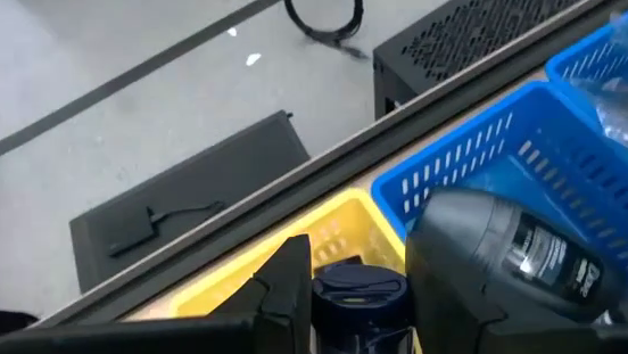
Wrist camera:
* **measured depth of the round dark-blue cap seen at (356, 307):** 3.2 inches
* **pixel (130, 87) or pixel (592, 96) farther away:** Pixel (130, 87)
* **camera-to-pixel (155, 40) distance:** 60.0 inches
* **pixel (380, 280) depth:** 3.6 inches
